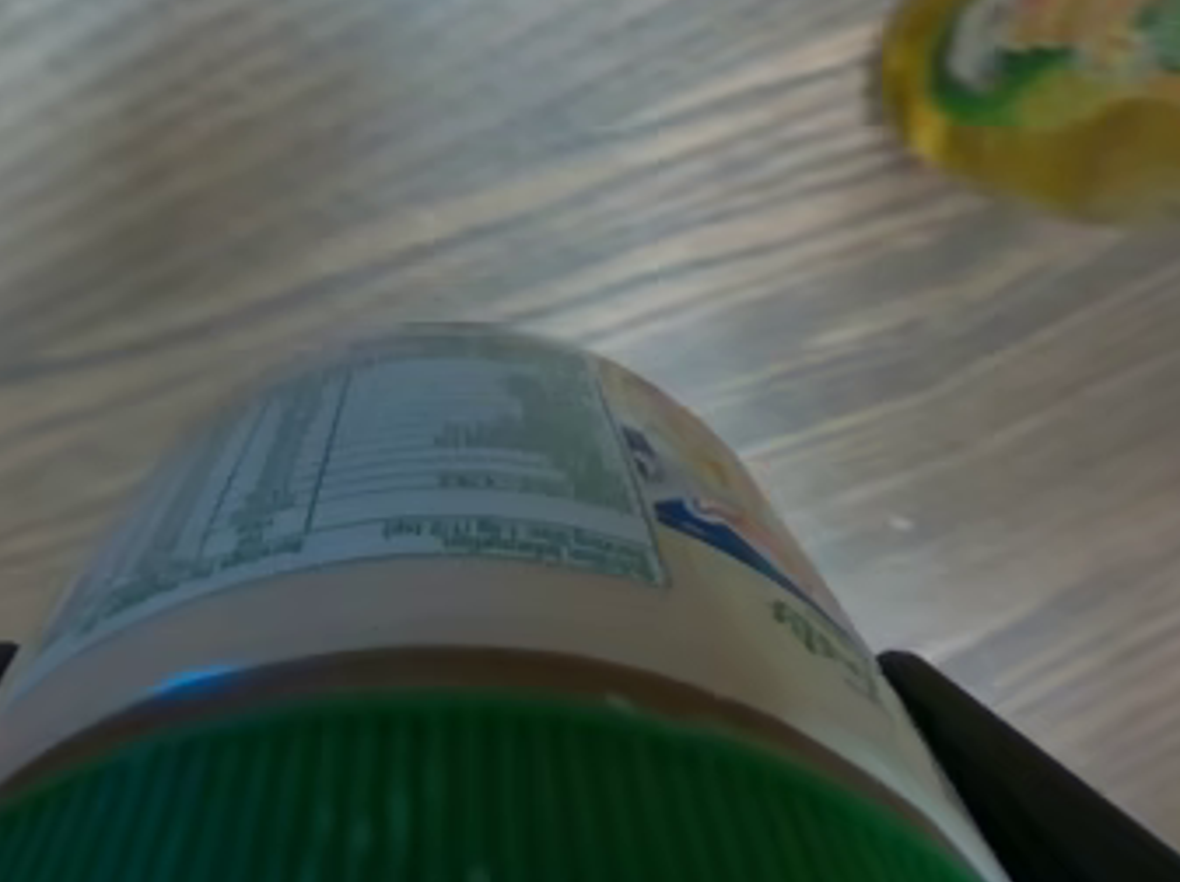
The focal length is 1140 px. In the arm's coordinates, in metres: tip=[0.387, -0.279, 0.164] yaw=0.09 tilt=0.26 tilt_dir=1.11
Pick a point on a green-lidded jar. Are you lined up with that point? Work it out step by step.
Green-lidded jar: pixel (446, 687)
Going straight down, the gripper lands at: (329, 290)
Gap right in the picture ≈ -0.003 m
Gap up in the picture ≈ 0.022 m (measured parallel to the ground, though from here the point appears below the landing spot)
Picture right, in the arm's axes = (cos(yaw), sin(yaw)) = (cos(0.09), sin(0.09)) = (0.996, 0.090)
Picture up, in the arm's axes = (-sin(yaw), cos(yaw)) = (-0.090, 0.996)
Move = gap right * picture right + gap up * picture up = -0.003 * (0.996, 0.090) + 0.022 * (-0.090, 0.996) = (-0.005, 0.022) m
New position = tip + move = (0.387, -0.279) + (-0.005, 0.022) = (0.382, -0.257) m
Length of the move = sqrt((-0.005)^2 + 0.022^2) = 0.023 m
Lined up (within 0.02 m)? 0.023 >= 0.02, so no
